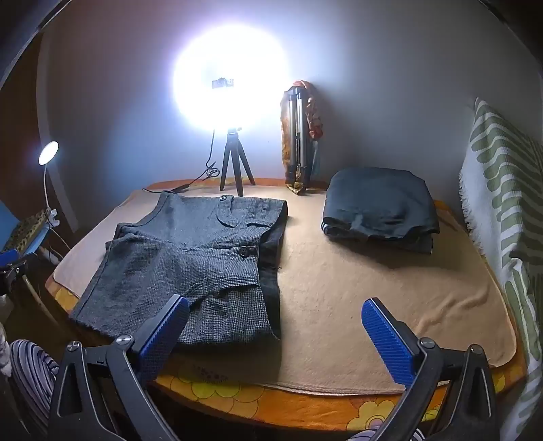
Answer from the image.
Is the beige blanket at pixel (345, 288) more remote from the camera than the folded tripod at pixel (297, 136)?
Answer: Nope
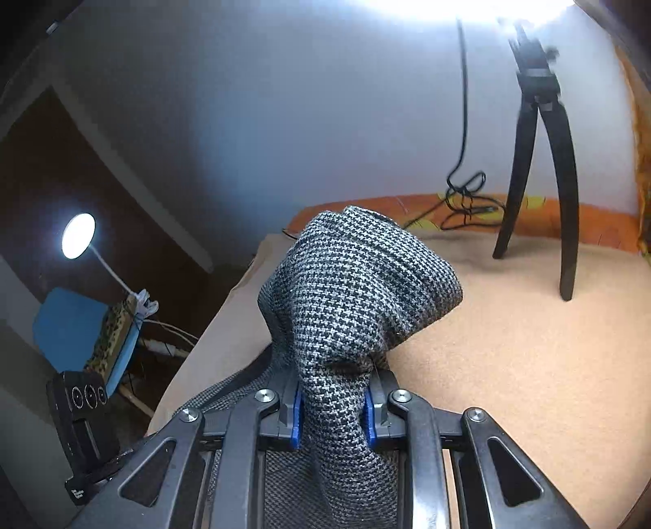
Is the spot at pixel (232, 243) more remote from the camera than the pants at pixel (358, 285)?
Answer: Yep
